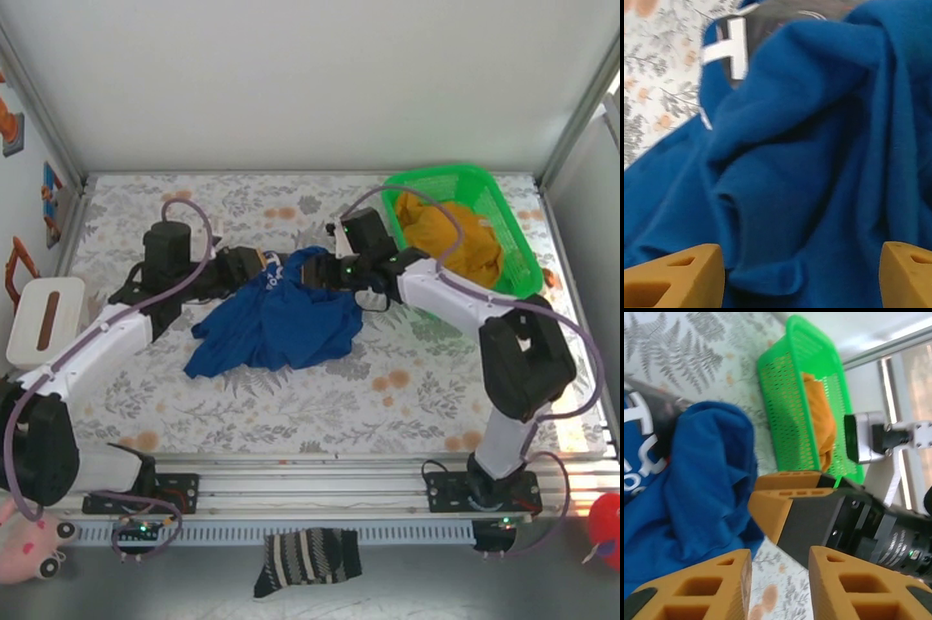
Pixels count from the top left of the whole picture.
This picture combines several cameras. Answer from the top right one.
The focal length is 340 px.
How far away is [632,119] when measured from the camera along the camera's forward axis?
0.352 meters

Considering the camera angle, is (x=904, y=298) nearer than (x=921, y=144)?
Yes

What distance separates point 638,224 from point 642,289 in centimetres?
20.6

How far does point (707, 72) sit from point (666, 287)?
0.117m

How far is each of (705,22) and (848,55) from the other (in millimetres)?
238

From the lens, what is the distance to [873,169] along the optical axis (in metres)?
0.108

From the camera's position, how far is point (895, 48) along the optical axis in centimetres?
9.9

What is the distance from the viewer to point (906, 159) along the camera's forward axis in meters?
0.104

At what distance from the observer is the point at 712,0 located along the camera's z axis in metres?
0.306

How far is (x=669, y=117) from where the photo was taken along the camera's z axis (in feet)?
1.049

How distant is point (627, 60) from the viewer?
0.369m

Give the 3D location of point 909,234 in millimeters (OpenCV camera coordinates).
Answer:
(41, 25, 106)

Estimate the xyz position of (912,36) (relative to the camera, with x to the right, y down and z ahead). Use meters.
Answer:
(0.041, -0.036, 0.099)

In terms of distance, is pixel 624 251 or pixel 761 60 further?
pixel 624 251

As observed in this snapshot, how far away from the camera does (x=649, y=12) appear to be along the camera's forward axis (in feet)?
1.172

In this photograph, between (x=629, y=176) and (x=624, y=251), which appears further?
(x=629, y=176)

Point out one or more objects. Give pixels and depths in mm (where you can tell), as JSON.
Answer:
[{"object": "white tag", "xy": [729, 45], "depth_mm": 160}, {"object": "blue folds", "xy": [801, 264]}]

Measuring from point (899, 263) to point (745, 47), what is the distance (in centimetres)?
11.5
